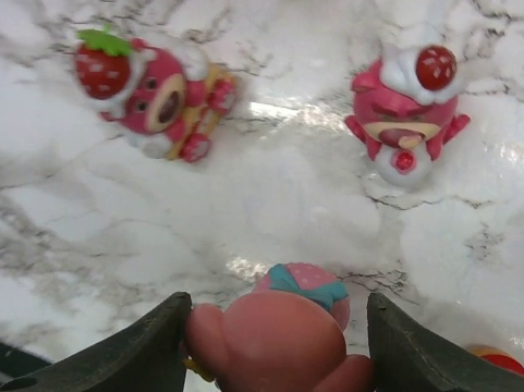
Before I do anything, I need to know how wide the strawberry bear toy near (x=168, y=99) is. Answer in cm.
4.2

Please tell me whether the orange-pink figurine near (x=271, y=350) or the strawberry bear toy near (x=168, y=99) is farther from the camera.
strawberry bear toy

